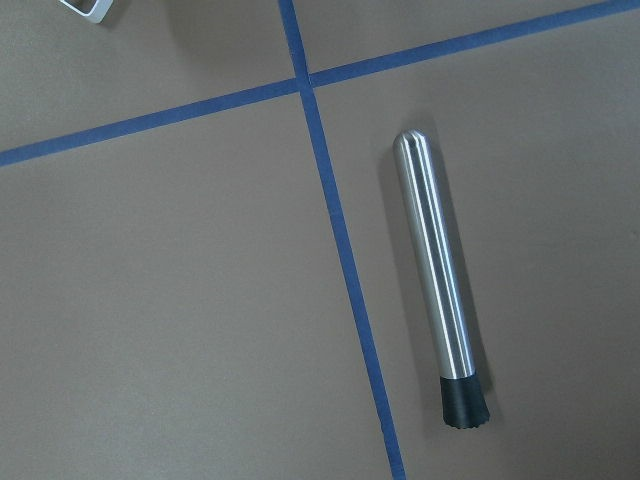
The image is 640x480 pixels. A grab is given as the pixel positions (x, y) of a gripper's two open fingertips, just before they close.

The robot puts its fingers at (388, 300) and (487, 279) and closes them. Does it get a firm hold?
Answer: Yes

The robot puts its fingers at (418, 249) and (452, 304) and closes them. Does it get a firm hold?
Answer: No

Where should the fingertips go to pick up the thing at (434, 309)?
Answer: [[403, 283], [468, 270]]

